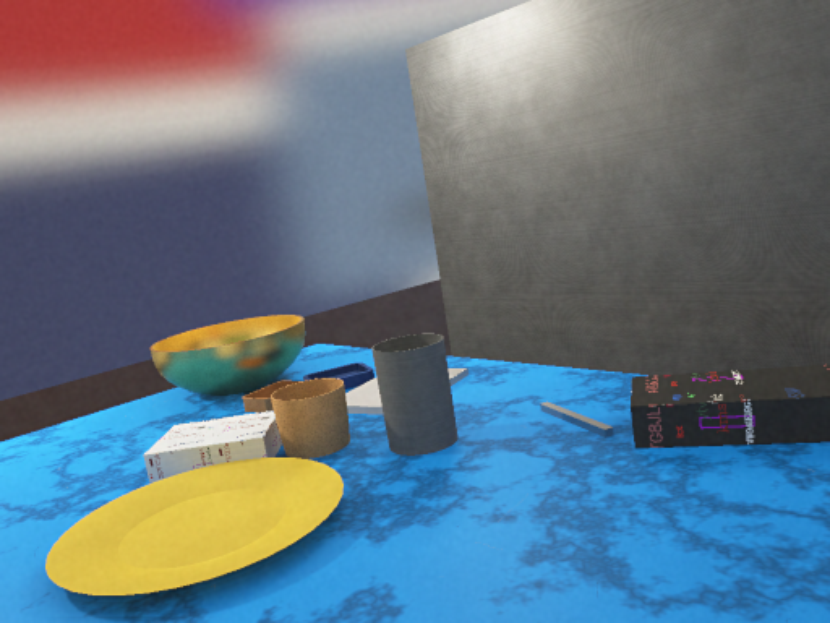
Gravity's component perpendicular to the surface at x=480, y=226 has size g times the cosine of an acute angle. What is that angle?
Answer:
90°.
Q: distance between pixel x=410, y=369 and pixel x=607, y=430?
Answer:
0.193 m.
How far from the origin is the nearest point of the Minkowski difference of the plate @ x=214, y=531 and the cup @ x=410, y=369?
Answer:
0.075 m.
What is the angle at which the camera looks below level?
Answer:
9°.
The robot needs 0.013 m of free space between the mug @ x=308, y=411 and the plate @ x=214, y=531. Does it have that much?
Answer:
Yes.
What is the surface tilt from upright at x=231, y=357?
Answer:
8°.
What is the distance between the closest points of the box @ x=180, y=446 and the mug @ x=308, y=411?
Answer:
0.006 m.
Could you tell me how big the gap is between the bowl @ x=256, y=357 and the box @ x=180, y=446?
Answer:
0.176 m.
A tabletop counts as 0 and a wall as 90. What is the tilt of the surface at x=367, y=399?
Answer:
2°.
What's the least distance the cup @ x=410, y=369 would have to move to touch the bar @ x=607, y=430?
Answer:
0.100 m.
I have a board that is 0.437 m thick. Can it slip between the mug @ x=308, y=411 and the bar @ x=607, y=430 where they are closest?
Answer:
No.
